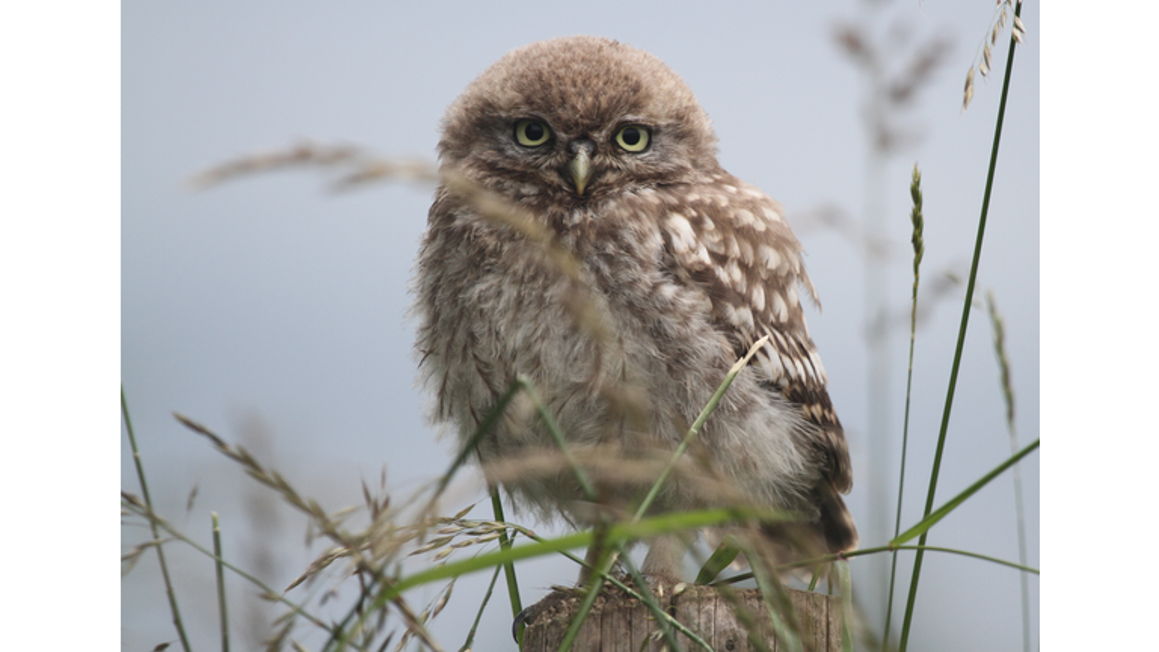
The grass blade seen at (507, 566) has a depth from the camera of 0.40 m.
